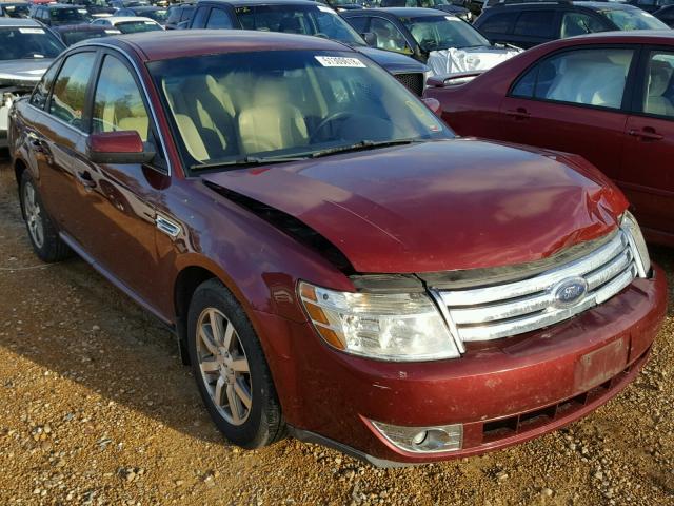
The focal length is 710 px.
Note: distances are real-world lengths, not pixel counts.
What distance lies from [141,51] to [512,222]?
2.16m

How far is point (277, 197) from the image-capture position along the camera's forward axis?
2820mm

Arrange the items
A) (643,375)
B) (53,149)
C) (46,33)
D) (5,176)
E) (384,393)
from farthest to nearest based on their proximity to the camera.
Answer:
(46,33), (5,176), (53,149), (643,375), (384,393)

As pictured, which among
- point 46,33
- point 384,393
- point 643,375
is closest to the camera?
point 384,393

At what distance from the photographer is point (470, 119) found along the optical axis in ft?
19.2

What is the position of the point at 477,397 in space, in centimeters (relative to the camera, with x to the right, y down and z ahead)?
(46, 47, 232)

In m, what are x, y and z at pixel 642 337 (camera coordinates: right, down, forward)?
(1.18, 0.33, 2.74)

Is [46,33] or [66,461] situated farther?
[46,33]

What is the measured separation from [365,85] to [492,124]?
2035mm

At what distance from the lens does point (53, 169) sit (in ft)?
14.8

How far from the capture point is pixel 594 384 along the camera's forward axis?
257cm

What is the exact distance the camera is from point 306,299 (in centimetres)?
243

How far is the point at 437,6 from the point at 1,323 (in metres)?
15.5

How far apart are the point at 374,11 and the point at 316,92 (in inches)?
332

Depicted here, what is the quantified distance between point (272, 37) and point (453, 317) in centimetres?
231

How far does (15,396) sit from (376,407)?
205cm

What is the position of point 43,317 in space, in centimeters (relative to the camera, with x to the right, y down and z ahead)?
(-179, 40, 433)

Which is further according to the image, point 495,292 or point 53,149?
point 53,149

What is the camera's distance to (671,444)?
297 cm

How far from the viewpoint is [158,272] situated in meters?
3.32

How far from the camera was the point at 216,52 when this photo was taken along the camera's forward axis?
12.0 feet

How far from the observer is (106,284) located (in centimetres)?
484

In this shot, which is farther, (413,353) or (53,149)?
(53,149)
